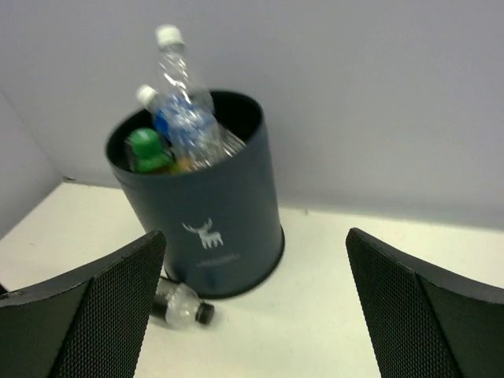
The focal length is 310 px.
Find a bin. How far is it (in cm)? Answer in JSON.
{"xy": [216, 213], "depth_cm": 39.4}
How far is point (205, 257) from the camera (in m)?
0.44
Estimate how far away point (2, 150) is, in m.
0.71
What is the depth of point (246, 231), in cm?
44.2
